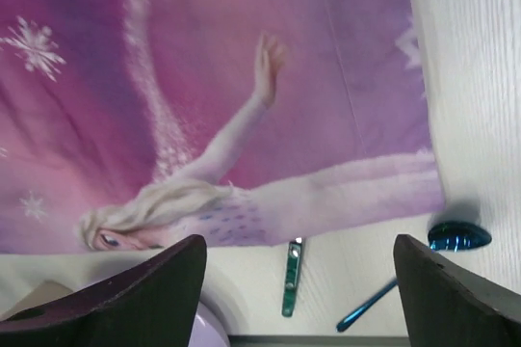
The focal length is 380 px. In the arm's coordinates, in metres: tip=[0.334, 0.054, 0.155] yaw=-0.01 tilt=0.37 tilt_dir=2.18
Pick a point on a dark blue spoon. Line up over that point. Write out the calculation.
Dark blue spoon: at (453, 236)
Spot straight below the gripper: (345, 112)
Gap right in the picture ≈ 0.090 m
Gap up in the picture ≈ -0.088 m
Picture right, in the arm's axes = (cos(yaw), sin(yaw)) = (cos(-0.01), sin(-0.01)) = (1.000, -0.010)
Picture up, in the arm's axes = (-sin(yaw), cos(yaw)) = (0.010, 1.000)
Move = gap right × picture right + gap up × picture up = 0.090 × (1.000, -0.010) + (-0.088) × (0.010, 1.000) = (0.089, -0.089) m
New position = tip + move = (0.334, 0.054) + (0.089, -0.089) = (0.423, -0.035) m
Length of the move = √(0.089² + (-0.089)²) = 0.126 m
Lined up already (within 0.02 m)? 0.126 ≥ 0.02, so no
